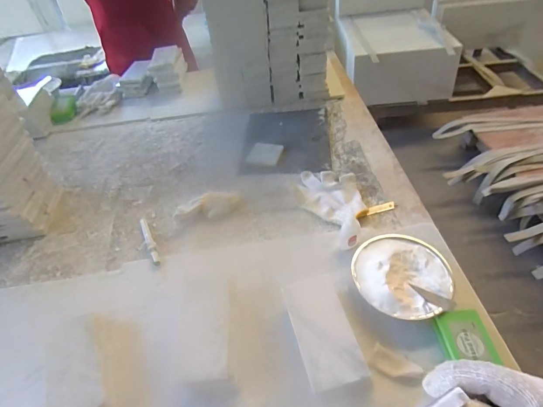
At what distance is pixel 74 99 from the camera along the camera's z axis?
1.069 meters

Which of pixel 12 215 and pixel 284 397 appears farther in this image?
pixel 12 215

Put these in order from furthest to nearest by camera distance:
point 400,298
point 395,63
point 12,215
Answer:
point 395,63, point 12,215, point 400,298

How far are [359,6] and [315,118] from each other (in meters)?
1.739

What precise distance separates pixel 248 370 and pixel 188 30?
1.347 metres

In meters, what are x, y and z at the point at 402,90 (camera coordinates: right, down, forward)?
(0.808, -0.700, 2.016)

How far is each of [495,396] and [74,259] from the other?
72.9cm

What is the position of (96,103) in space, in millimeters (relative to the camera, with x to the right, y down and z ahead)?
(-568, -325, 1058)

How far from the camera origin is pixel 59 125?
101.1 cm

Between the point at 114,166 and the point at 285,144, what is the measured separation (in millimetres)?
464

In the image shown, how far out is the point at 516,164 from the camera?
161.5cm

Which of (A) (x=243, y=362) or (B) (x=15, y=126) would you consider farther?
(B) (x=15, y=126)

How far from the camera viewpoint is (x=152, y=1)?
118.7 centimetres

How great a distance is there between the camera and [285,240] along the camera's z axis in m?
0.632

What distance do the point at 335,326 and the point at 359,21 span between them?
2295 mm

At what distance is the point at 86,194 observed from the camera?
818 mm

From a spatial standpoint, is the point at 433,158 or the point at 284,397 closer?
the point at 284,397

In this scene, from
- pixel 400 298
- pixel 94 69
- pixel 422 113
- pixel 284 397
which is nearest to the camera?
pixel 284 397

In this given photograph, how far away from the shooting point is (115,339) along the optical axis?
19.85 inches

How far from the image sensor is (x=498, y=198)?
1541 millimetres

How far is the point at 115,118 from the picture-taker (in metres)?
1.028

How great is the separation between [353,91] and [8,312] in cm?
101.0

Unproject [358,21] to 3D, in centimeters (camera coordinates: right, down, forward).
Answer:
(58.6, -123.2, 220.7)
